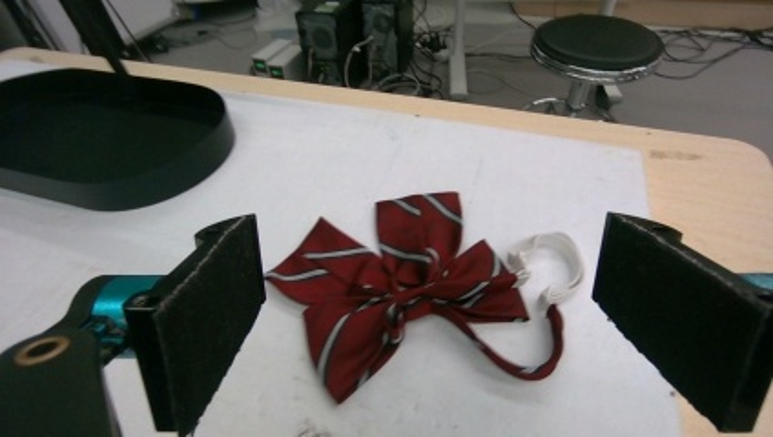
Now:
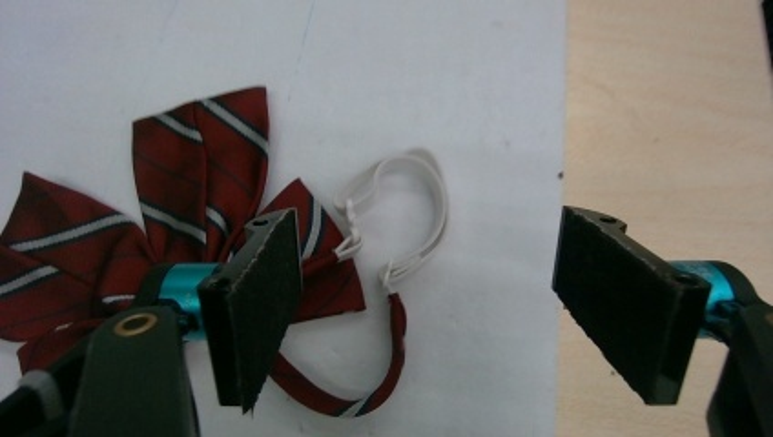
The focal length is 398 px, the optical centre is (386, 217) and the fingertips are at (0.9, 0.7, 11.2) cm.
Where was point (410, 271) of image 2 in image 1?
[563, 296]
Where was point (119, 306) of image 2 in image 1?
[373, 291]
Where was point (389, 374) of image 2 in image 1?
[554, 352]
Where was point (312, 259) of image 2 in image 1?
[497, 277]
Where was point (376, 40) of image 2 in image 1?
[523, 179]
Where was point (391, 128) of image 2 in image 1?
[538, 223]
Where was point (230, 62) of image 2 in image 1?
[433, 180]
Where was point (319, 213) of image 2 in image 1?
[498, 260]
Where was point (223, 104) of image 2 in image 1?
[435, 198]
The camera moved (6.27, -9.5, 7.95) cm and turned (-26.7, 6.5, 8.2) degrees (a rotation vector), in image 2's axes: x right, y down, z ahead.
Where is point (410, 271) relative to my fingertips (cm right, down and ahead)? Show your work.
Match in image 1: (563, 296)
Lens distortion: small
With the camera's turn undone = (563, 296) rotated by (26.7, -6.5, -8.2) degrees = (511, 85)
Shift in y = 85 - 271 = -186 px
Pixels from centre = 85 - 217 = -132 px
Depth = (focal length * move down - pixels from centre * move ahead) / shift = (398 * (-9.5) - (-132) * 7.95) / (-186) = (-3781 - (-1049.4)) / (-186) = -2731.6 / (-186) = 14.7 cm
Right of the camera = (x - centre x) * depth / focal length = (410 - 386) * 14.7 / 398 = 0.9 cm
Down from the camera = (y - centre y) * depth / focal length = (271 - 217) * 14.7 / 398 = 2.0 cm
Offset = (right, down, depth) - fingertips = (0.9, 2.0, 14.7) - (0.9, 0.7, 11.2) = (0.0, 1.3, 3.5) cm
Between the fingers? no
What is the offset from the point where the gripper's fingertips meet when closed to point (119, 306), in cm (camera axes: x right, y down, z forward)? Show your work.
Match in image 1: (373, 291)
Lens distortion: small
With the camera's turn undone = (373, 291) rotated by (26.7, -6.5, -8.2) degrees = (323, 106)
Shift in x = 323 - 119 = 204 px
Pixels from centre = 323 - 386 = -63 px
Depth = (focal length * move right - pixels from centre * move ahead) / shift = (398 * 6.27 - (-63) * 7.95) / 204 = (2495.46 - (-500.85)) / 204 = 2996.31 / 204 = 14.7 cm
Right of the camera = (x - centre x) * depth / focal length = (119 - 386) * 14.7 / 398 = -9.9 cm
Down from the camera = (y - centre y) * depth / focal length = (306 - 217) * 14.7 / 398 = 3.3 cm
Offset = (right, down, depth) - fingertips = (-9.9, 3.3, 14.7) - (0.9, 0.7, 11.2) = (-10.8, 2.6, 3.5) cm
Between the fingers? no
